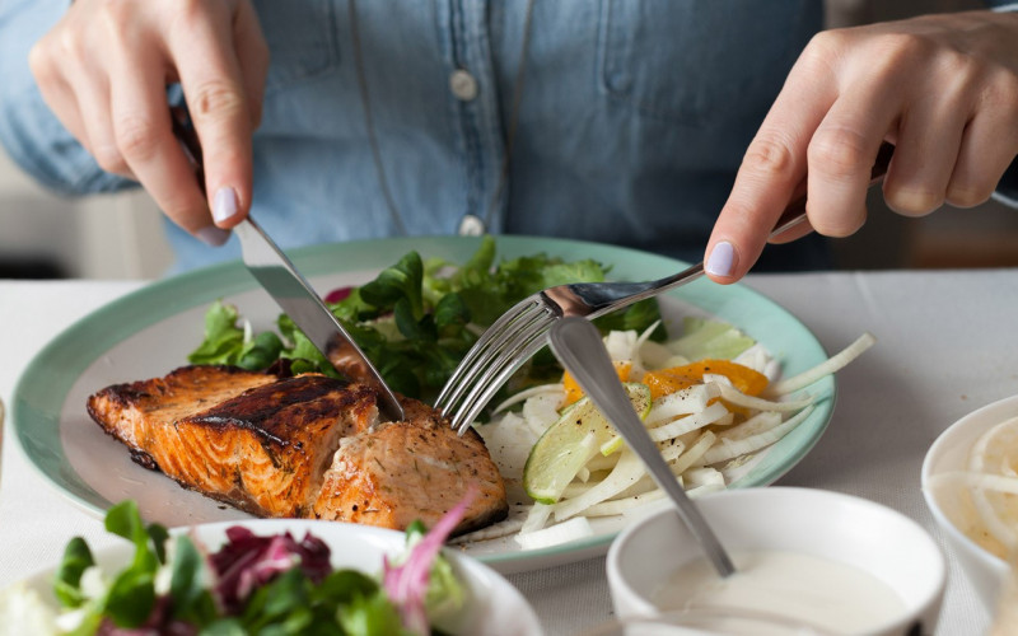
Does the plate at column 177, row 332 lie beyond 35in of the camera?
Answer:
No
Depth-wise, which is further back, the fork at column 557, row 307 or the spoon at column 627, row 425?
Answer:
fork
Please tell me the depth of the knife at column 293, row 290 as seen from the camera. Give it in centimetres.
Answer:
49.9
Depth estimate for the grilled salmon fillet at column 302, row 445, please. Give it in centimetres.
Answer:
44.5
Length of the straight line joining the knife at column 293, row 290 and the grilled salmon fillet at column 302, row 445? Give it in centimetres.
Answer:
7.2
